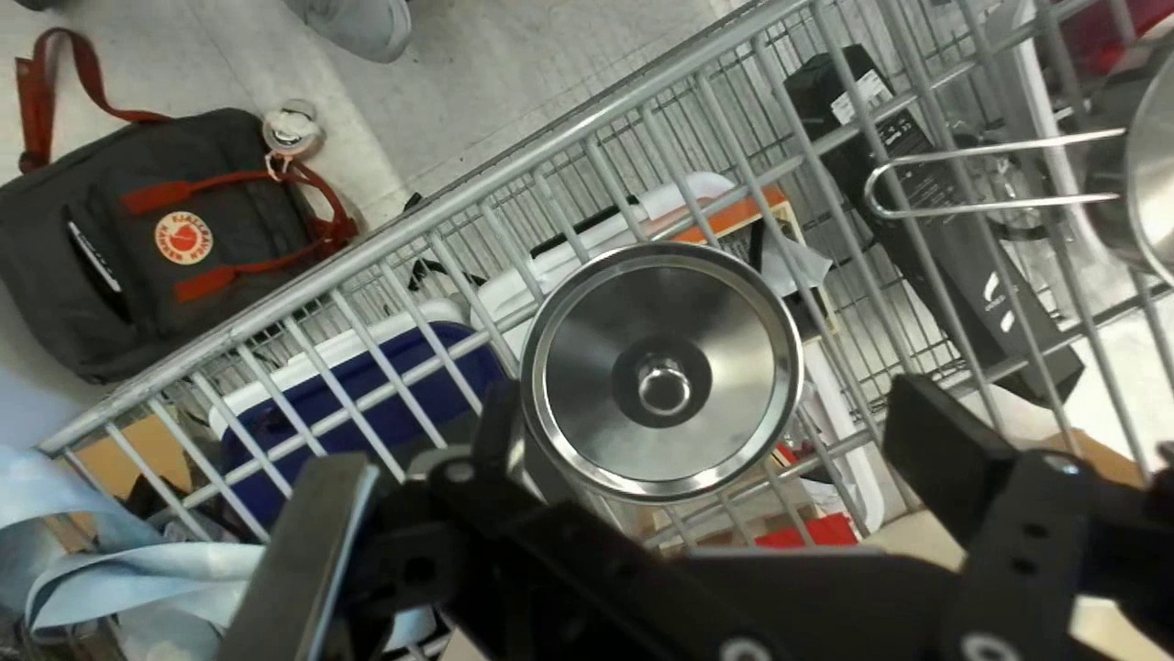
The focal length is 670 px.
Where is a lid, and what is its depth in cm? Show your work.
Position in the image: (662, 364)
Edge pixels: (580, 269), (738, 474)
Apparent size = √((738 − 580)² + (474 − 269)²) = 259 px
True size ≈ 9.4 cm
Distance = focal length × true size / apparent size = 670 × 9.4 / 259 = 24.3 cm
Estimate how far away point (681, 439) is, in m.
0.249
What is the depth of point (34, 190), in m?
0.799
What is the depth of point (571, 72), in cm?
89.3
